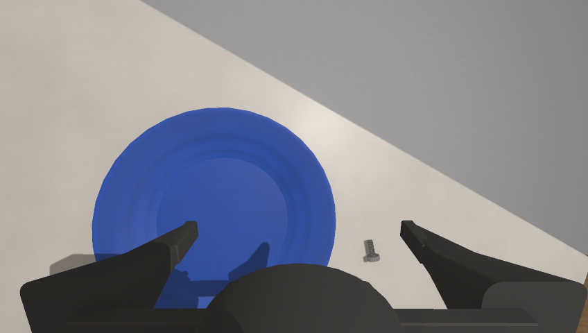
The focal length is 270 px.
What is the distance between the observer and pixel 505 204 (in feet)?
4.81

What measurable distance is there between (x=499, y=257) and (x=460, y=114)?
4.257 ft

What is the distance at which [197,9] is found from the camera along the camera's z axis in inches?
47.19

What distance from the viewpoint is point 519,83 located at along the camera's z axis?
1.52m

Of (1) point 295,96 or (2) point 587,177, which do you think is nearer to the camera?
(1) point 295,96

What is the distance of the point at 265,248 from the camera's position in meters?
0.30

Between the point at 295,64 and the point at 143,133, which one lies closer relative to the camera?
the point at 143,133

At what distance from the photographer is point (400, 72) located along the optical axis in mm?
1377

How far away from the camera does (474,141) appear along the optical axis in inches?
56.87

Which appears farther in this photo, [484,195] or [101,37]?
[484,195]

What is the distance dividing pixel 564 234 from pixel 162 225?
2.11 metres

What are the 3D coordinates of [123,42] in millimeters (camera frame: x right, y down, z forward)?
(-176, -128, 281)

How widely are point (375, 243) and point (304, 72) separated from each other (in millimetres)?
1097

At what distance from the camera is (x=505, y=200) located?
1466 millimetres

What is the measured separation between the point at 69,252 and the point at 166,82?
19.4 cm

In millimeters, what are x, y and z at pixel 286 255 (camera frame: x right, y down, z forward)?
(-9, 98, 297)

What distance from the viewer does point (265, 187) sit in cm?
29.8
